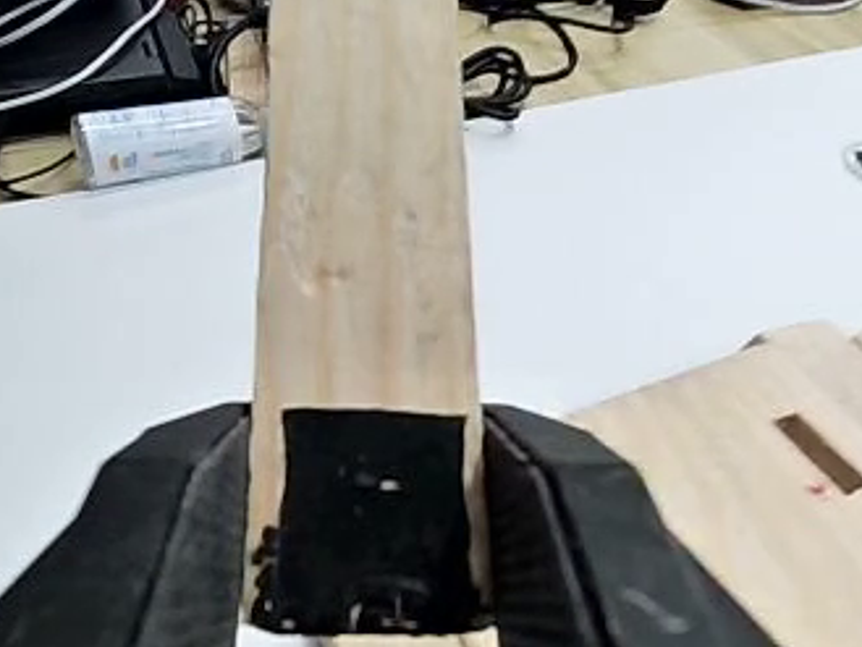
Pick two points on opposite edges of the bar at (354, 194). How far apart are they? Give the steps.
Real span ≈ 2.8 cm
Opposite edges: (266, 197), (468, 191)
Apparent span = √((468 - 266)² + (197 - 191)²) = 202 px
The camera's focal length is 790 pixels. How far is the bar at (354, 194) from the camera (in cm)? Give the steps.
Distance = focal length · real span / apparent span = 790 · 2.8 / 202 = 11.0 cm
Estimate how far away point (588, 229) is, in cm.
41.8
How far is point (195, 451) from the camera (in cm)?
8.0
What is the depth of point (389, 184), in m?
0.11
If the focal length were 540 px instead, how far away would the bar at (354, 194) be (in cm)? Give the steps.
Distance = focal length · real span / apparent span = 540 · 2.8 / 202 = 7.5 cm
